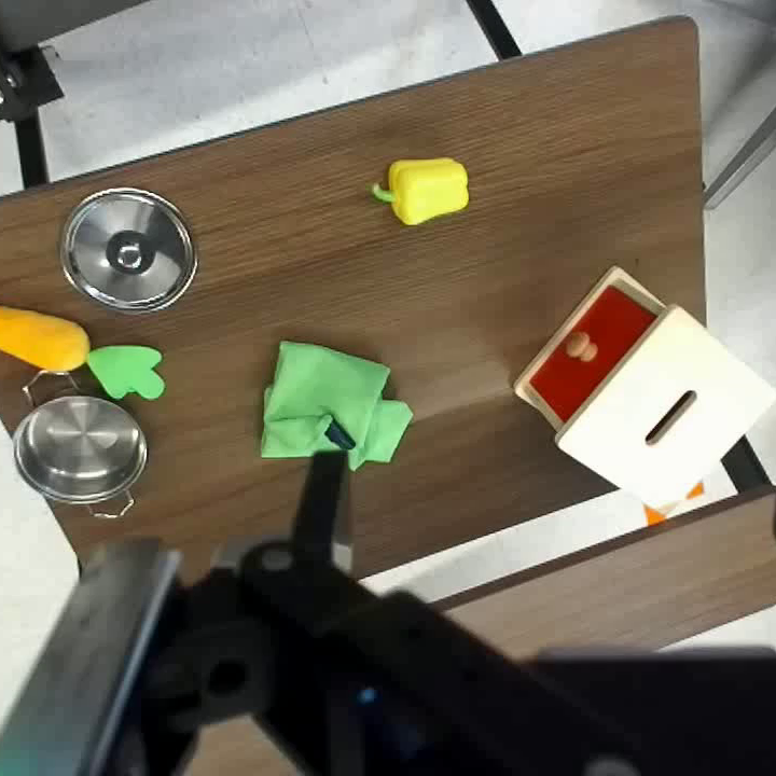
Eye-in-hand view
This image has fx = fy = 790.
Ranking the objects by how close they appear to the image's bottom edge, closest first, does the yellow pepper toy at (429, 191) rank above the orange carrot toy at (14, 329)? Answer: No
Does moving the yellow pepper toy at (429, 191) a short way to the left in the image take it farther from the orange carrot toy at (14, 329)? Answer: No
Measuring in pixels up from the bottom edge of the photo, is the yellow pepper toy at (429, 191) at a lesser height than the orange carrot toy at (14, 329)? Answer: No
Suppose the frame gets spun around a half turn. Would the orange carrot toy at (14, 329) then be to the right or left of the yellow pepper toy at (429, 191)? Answer: Right
